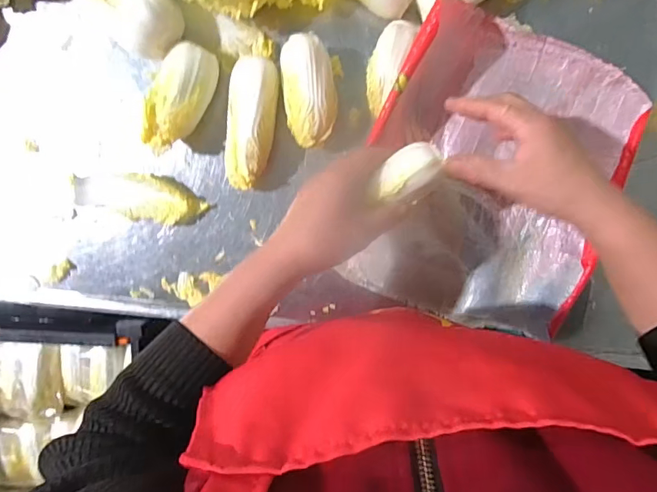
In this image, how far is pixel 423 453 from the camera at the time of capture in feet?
0.66

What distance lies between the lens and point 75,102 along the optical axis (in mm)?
518

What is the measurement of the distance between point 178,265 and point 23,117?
0.25 metres

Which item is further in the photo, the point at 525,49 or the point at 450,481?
the point at 525,49

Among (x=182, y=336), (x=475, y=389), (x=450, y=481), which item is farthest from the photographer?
(x=182, y=336)

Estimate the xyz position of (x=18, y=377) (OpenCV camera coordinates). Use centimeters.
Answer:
(-46.2, 19.5, 68.7)

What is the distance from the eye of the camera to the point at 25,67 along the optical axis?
0.53 m

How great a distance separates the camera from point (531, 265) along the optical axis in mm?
491

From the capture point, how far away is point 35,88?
524mm

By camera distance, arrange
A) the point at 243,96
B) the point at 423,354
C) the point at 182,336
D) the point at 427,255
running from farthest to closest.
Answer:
the point at 427,255, the point at 243,96, the point at 182,336, the point at 423,354

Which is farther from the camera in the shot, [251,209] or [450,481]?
[251,209]

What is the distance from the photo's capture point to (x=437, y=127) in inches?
18.84

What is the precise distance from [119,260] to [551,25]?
535 mm

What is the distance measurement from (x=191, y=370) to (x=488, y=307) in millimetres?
324

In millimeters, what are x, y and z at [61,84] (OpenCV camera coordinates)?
(-299, -181, 517)

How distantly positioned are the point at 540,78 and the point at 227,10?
32.1cm

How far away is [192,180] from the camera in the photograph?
52.1 cm

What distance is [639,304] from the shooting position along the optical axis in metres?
0.34

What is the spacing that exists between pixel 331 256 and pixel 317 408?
0.15 metres

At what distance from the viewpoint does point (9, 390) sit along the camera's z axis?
2.264ft

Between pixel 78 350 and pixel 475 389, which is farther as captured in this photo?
pixel 78 350

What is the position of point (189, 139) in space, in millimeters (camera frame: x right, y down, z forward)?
(-154, -118, 513)

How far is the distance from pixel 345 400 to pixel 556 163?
0.24 metres
